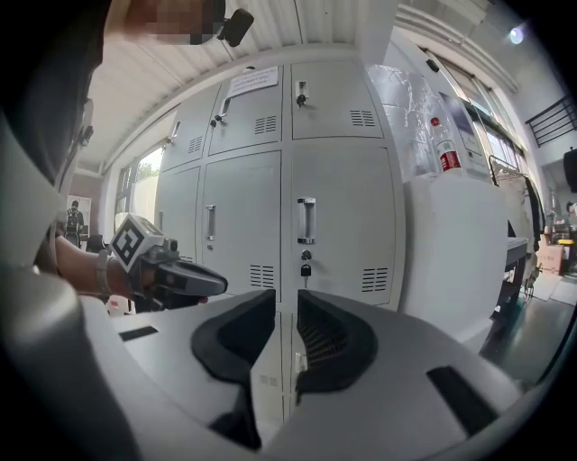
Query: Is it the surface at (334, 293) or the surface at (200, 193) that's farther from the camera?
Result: surface at (200, 193)
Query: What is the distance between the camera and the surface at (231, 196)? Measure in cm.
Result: 37.7
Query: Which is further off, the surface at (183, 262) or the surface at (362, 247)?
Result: surface at (362, 247)
